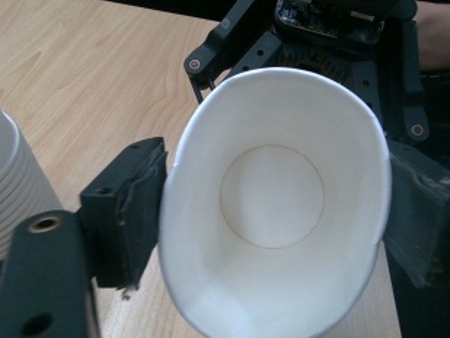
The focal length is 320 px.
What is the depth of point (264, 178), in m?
0.122
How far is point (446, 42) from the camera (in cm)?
23.6
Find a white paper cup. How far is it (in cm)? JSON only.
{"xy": [278, 187], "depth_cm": 12.2}
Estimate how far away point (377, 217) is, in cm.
9.0
